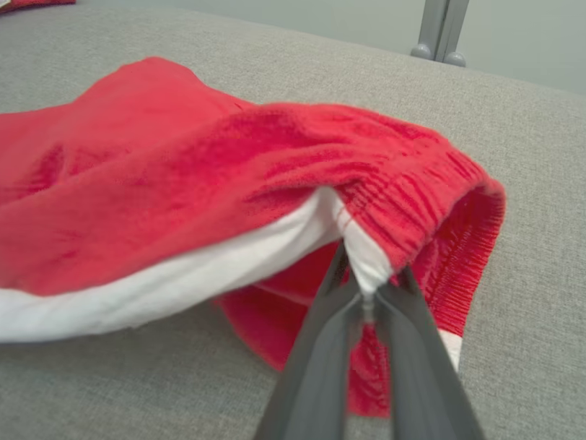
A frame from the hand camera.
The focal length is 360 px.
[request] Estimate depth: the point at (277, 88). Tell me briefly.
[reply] Roughly 288 millimeters from the viewpoint.
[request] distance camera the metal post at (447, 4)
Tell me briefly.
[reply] Somewhere near 574 millimeters.
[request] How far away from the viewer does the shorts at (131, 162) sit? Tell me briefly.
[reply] Around 125 millimeters.
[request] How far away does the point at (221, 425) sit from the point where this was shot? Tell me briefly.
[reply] Depth: 146 millimeters.
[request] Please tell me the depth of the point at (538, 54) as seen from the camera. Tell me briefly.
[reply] 545 millimeters.
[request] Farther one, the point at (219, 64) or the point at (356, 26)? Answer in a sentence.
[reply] That would be the point at (356, 26).
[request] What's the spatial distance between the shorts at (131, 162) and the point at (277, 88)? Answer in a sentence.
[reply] They're about 189 millimeters apart.
